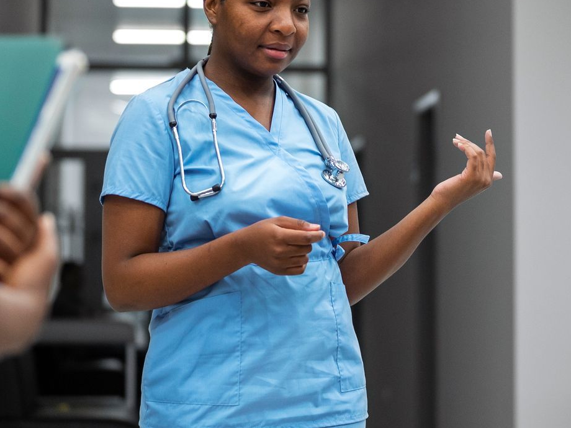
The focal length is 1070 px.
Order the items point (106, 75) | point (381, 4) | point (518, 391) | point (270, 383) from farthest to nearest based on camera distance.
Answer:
point (106, 75) → point (381, 4) → point (518, 391) → point (270, 383)

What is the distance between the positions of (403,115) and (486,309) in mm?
2182

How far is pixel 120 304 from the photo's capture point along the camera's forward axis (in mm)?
1707

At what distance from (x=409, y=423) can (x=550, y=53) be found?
2899 mm

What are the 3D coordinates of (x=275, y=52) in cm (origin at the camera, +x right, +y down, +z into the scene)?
(-2, -27, 177)

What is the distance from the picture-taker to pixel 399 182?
7.02m

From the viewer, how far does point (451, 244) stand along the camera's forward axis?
18.9ft

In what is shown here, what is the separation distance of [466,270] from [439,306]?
70 centimetres

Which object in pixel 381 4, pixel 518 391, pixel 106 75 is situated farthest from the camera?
pixel 106 75

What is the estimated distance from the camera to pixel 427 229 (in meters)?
1.82

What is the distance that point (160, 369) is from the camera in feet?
5.51

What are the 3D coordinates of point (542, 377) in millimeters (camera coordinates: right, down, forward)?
(1077, 690, 4561)

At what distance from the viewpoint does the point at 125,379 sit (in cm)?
639

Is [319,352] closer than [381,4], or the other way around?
[319,352]

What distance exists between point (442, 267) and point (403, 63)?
161 cm

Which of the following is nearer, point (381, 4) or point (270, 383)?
point (270, 383)

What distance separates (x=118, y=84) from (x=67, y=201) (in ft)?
4.54

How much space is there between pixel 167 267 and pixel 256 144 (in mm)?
285

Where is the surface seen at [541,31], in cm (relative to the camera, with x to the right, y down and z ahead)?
(107, -77, 463)

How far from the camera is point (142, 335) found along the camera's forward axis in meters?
8.76

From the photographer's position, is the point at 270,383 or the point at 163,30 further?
the point at 163,30

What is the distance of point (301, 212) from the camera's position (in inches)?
67.7

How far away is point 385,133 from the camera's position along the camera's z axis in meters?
7.50
